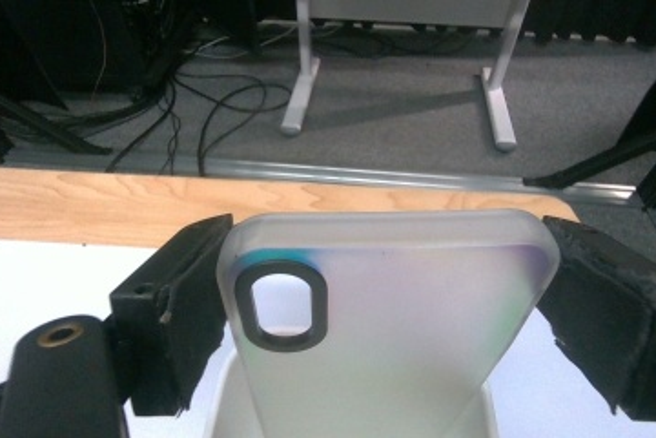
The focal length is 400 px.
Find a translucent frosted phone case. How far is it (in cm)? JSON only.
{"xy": [425, 280], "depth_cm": 7.5}
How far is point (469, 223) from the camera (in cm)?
7.3
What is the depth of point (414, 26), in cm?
190.9
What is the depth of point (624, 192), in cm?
126.9
